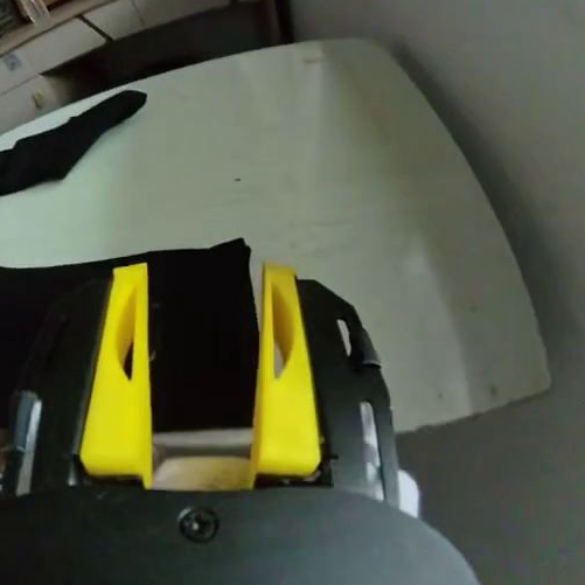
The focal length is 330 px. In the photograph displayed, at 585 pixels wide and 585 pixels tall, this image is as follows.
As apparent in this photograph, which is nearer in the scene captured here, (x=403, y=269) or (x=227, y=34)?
(x=403, y=269)

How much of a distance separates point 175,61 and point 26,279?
6.257 ft

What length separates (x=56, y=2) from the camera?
2.474 ft

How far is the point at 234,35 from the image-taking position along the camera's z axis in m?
1.498

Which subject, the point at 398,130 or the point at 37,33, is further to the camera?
the point at 37,33

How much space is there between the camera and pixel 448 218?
0.291m

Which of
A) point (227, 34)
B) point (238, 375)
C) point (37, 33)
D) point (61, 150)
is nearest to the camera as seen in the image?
point (238, 375)

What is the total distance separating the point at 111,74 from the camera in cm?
147.0

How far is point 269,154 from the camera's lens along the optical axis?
32.8cm

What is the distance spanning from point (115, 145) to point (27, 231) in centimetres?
16.1

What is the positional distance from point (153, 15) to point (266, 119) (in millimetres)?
1028

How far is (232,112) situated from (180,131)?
70mm

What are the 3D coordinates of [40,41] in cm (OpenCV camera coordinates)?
(-89.4, -97.2, 74.3)

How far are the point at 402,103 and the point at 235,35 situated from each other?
1.727m

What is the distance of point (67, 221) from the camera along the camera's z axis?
0.302 m

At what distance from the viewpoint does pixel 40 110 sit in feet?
3.276

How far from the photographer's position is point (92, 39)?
83.2 cm

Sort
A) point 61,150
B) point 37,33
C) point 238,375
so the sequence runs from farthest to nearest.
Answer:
point 37,33 → point 61,150 → point 238,375

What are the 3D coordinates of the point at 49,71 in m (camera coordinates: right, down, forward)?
(-0.973, -0.951, 0.911)

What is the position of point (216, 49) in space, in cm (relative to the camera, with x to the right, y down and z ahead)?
(-36.6, -142.2, 155.3)

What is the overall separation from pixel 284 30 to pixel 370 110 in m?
1.082

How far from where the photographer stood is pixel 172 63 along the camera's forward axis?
1553mm
